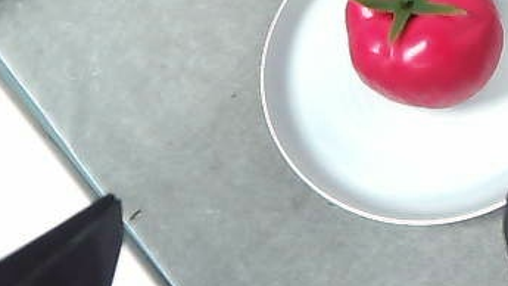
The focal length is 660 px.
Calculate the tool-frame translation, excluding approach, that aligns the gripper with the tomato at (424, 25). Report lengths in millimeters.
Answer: 53 mm right; 30 mm down
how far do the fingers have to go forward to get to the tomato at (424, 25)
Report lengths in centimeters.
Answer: 19.8 cm
